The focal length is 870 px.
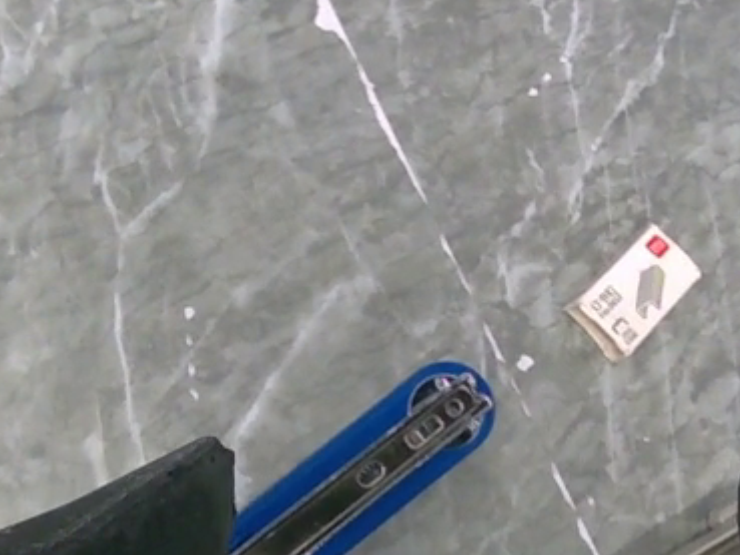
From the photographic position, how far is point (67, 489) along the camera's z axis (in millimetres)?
300

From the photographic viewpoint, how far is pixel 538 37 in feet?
1.281

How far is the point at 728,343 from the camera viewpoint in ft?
1.194

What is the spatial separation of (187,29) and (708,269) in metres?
0.238

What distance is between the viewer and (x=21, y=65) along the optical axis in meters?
0.341

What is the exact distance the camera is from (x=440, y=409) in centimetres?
30.2

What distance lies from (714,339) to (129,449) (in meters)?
0.241

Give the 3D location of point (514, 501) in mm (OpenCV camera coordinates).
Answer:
(56, 87, 325)

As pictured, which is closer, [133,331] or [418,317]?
[133,331]

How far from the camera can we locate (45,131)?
0.335m

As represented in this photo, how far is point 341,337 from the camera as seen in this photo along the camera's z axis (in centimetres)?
33.2

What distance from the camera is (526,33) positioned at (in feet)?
1.279

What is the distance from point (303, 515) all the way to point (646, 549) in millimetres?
143

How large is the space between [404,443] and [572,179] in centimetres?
14.7

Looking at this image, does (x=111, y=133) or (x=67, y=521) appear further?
(x=111, y=133)

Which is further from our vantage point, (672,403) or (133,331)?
(672,403)

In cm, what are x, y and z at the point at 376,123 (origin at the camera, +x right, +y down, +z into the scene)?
(0.4, -6.2, 36.2)

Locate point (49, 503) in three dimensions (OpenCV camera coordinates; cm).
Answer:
(-10.3, 7.5, 29.8)

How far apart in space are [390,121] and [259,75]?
53mm

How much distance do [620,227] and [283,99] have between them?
149 millimetres

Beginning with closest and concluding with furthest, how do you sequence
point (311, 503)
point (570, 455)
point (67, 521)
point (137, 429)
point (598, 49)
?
point (67, 521), point (311, 503), point (137, 429), point (570, 455), point (598, 49)

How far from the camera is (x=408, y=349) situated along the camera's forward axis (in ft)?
1.101

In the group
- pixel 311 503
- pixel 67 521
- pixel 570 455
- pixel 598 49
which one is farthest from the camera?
pixel 598 49
